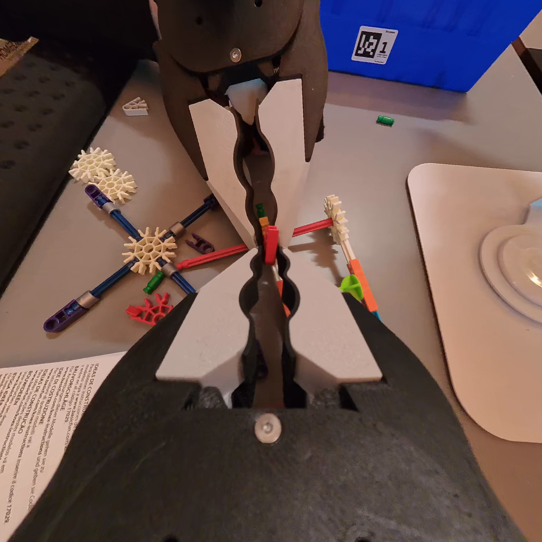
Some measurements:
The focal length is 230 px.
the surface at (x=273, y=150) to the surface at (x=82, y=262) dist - 6.4 inches
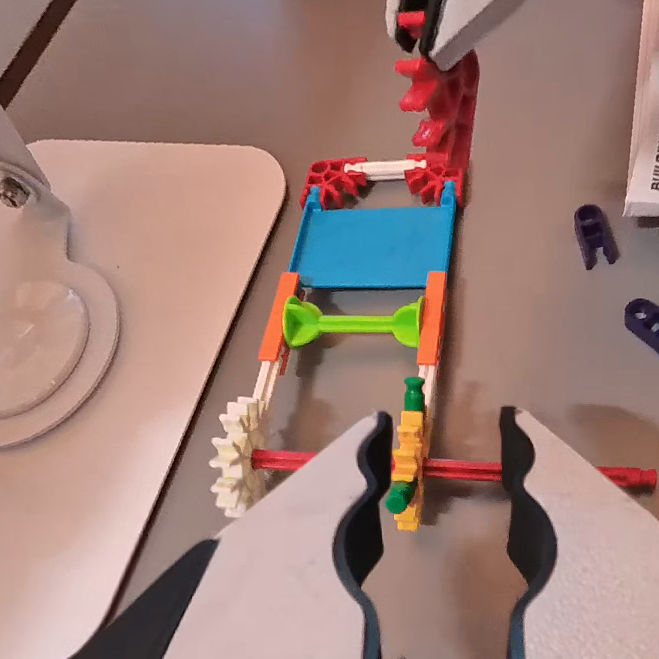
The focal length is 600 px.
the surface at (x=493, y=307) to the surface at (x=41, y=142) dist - 9.9 inches
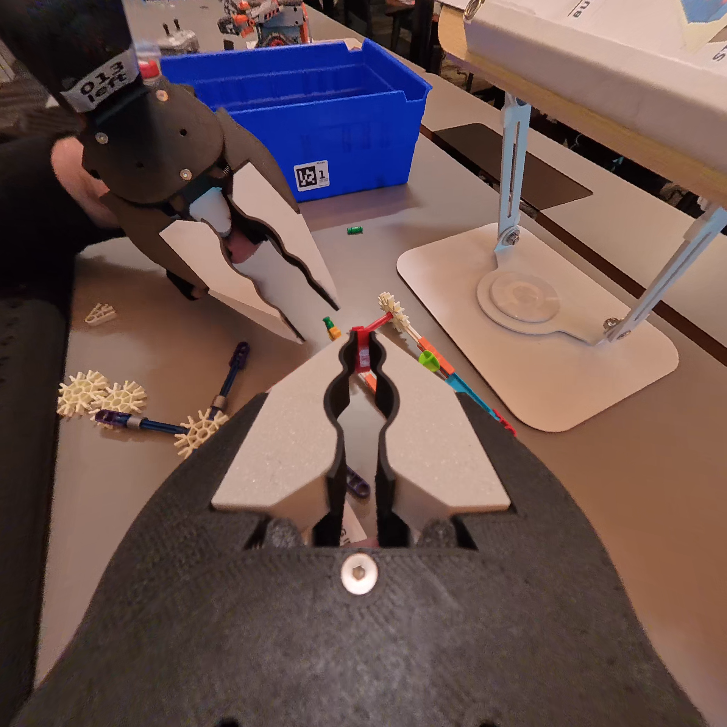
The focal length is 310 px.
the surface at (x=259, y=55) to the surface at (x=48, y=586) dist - 23.2 inches
